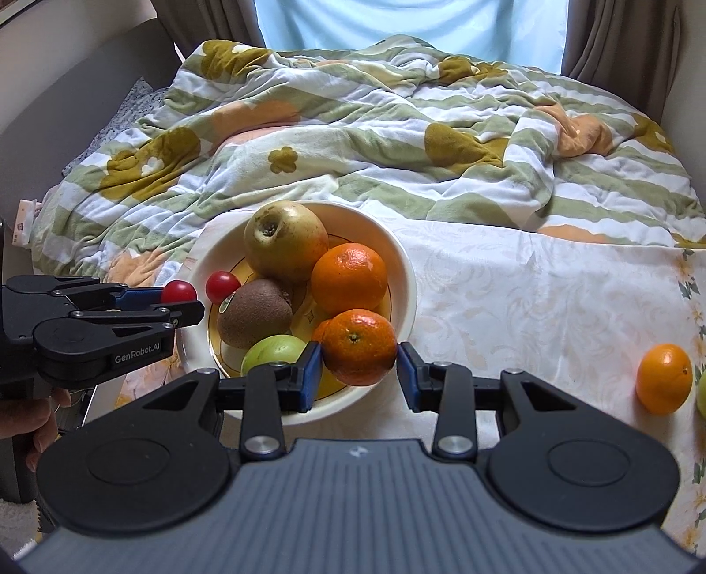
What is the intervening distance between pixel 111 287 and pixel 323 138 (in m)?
0.543

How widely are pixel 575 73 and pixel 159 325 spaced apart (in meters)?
1.437

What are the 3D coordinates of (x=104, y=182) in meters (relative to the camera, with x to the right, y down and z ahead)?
(-0.667, -0.235, 0.660)

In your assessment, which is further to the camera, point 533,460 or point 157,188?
point 157,188

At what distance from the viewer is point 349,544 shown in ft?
0.112

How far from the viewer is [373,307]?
0.239 metres

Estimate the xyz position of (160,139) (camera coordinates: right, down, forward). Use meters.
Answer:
(-0.546, -0.366, 0.747)

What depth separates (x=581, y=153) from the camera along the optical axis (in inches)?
23.57

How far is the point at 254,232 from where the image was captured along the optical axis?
246 mm

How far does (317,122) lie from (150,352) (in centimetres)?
73.3

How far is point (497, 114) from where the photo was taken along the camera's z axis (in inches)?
26.66

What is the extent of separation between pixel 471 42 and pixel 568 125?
28.33 inches

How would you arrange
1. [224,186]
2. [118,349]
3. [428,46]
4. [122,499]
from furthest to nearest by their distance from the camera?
1. [428,46]
2. [224,186]
3. [118,349]
4. [122,499]

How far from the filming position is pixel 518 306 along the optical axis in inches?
9.65

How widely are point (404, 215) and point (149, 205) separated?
0.615 meters

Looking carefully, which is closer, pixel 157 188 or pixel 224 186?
pixel 224 186

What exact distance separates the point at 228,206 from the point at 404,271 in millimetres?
513

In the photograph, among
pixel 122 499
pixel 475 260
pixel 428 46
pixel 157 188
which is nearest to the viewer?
pixel 122 499

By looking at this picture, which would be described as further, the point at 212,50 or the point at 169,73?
the point at 169,73

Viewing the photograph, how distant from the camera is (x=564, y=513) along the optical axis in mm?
33

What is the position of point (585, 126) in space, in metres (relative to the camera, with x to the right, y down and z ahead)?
(0.566, -0.355, 0.607)

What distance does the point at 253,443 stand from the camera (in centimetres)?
5.8

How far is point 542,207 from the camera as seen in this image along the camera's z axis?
50.3cm
